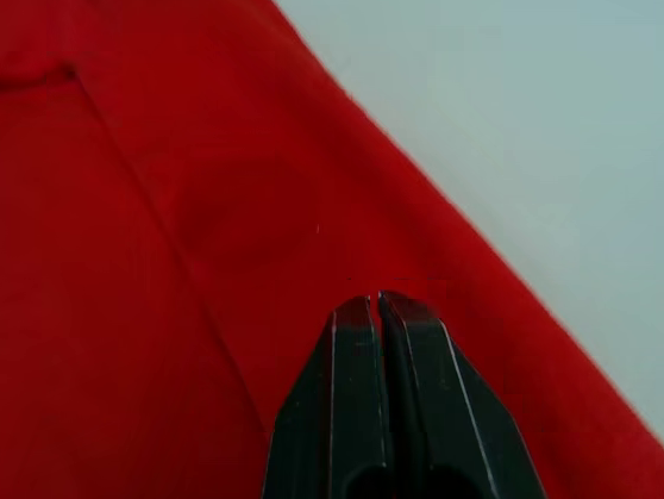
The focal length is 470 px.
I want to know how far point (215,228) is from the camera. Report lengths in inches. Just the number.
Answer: 4.9
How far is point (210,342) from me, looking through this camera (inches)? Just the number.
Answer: 4.3
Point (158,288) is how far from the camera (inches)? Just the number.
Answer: 4.7
